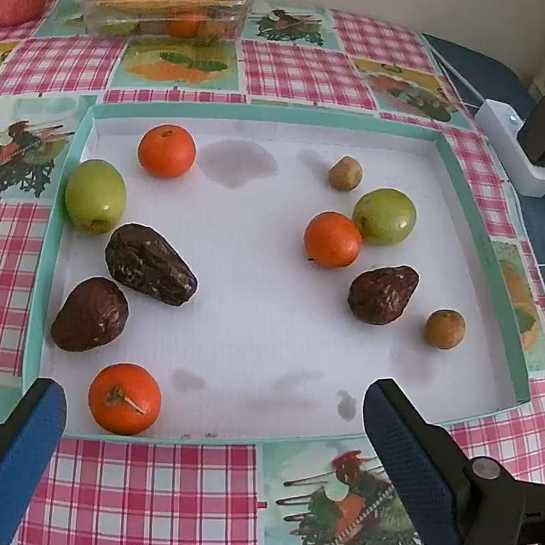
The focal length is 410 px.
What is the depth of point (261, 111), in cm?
29.7
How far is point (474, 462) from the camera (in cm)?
6.6
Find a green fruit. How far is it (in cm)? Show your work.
Location: (96, 193)
Edge pixels: (64, 196), (126, 196)
Size in pixels = 126 - 64 = 62 px
Physical size ≈ 3.8 cm
Distance from the camera = focal length · physical size / size in pixels = 410 · 3.8 / 62 = 25.1 cm
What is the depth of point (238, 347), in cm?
23.1
